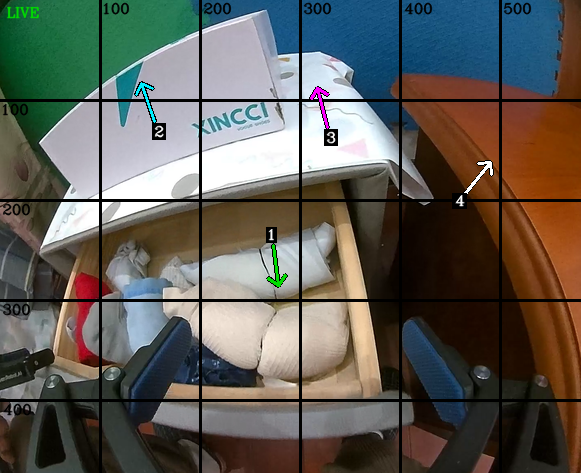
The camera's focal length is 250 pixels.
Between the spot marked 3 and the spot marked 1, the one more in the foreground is the spot marked 1.
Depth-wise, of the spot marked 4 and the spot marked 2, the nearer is the spot marked 4.
